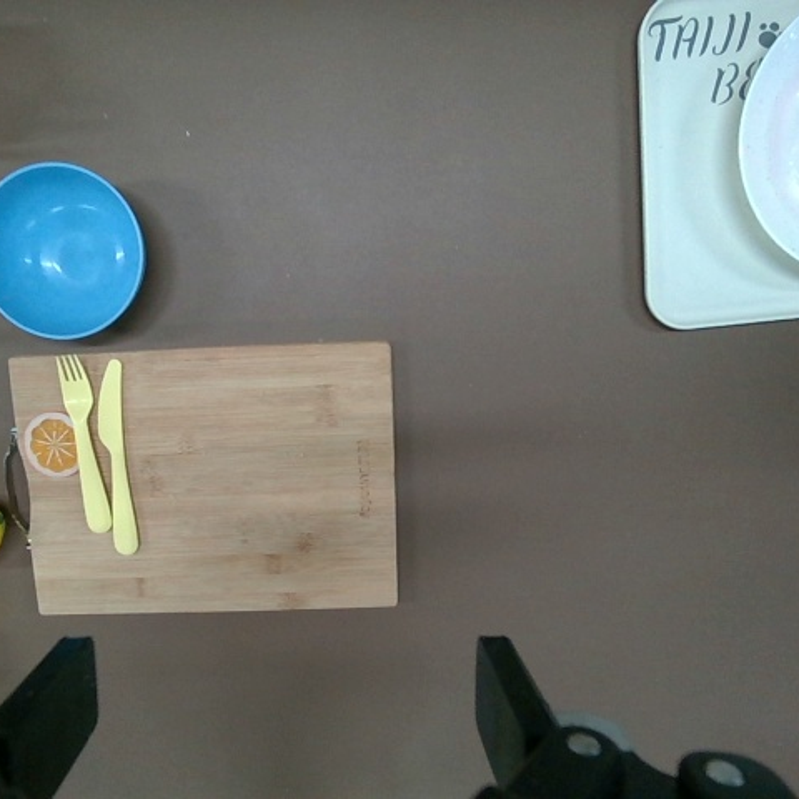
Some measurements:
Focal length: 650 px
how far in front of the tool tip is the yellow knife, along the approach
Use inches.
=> About 15.5 inches
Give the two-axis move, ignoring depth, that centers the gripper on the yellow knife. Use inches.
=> Left 7.0 inches, up 1.1 inches
